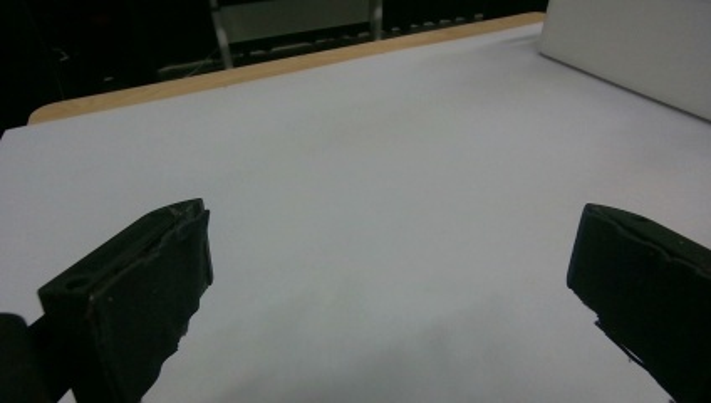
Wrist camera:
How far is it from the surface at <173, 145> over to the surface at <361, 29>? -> 206.7cm
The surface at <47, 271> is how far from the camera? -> 21.1cm
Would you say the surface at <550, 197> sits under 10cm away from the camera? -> No
